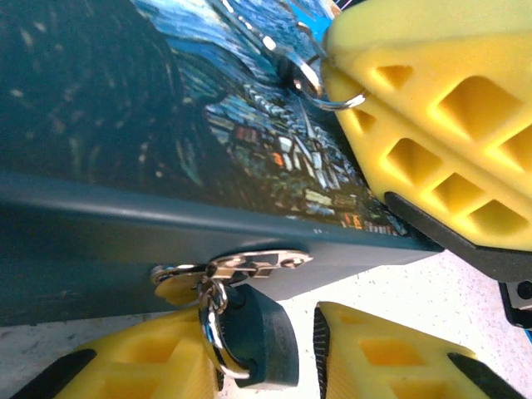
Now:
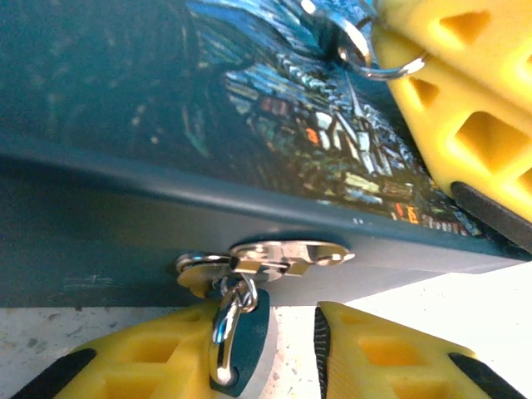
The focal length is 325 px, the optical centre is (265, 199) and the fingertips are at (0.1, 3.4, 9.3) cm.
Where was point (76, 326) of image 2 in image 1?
[32, 341]
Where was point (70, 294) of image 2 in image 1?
[30, 310]
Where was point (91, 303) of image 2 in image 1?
[47, 319]
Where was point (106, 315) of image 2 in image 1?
[64, 328]
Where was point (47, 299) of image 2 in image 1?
[3, 319]
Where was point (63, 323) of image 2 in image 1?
[17, 340]
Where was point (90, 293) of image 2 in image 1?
[52, 309]
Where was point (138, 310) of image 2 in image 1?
[96, 321]
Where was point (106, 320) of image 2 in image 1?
[64, 333]
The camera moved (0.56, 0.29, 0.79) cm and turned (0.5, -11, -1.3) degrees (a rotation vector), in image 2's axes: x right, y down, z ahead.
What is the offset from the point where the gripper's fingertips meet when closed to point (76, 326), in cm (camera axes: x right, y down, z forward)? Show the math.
In image 1: (32, 341)
Lens distortion: small
Without the rotation = (32, 341) rotated by (-0.5, 11, 1.3) degrees = (113, 325)
Shift in x = 113 - 76 = 37 px
Pixels from centre = 113 - 265 = -152 px
Depth = (focal length × move right - pixels from centre × move ahead) / shift = (325 × 0.56 - (-152) × 0.79) / 37 = (182 - (-120.08)) / 37 = 302.08 / 37 = 8.2 cm
Right of the camera = (x - centre x) × depth / focal length = (76 - 265) × 8.2 / 325 = -4.8 cm
Down from the camera = (y - centre y) × depth / focal length = (326 - 199) × 8.2 / 325 = 3.2 cm
Offset = (right, down, depth) - fingertips = (-4.8, 3.2, 8.2) - (0.1, 3.4, 9.3) = (-4.9, -0.2, -1.1) cm
Between the fingers? maybe
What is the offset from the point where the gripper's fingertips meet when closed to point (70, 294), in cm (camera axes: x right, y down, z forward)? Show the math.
In image 1: (30, 310)
Lens distortion: small
Without the rotation = (30, 310) rotated by (-0.5, 11, 1.3) degrees = (112, 297)
Shift in x = 112 - 70 = 42 px
Pixels from centre = 112 - 265 = -153 px
Depth = (focal length × move right - pixels from centre × move ahead) / shift = (325 × 0.56 - (-153) × 0.79) / 42 = (182 - (-120.87)) / 42 = 302.87 / 42 = 7.2 cm
Right of the camera = (x - centre x) × depth / focal length = (70 - 265) × 7.2 / 325 = -4.3 cm
Down from the camera = (y - centre y) × depth / focal length = (294 - 199) × 7.2 / 325 = 2.1 cm
Offset = (right, down, depth) - fingertips = (-4.3, 2.1, 7.2) - (0.1, 3.4, 9.3) = (-4.4, -1.3, -2.1) cm
Between the fingers? no
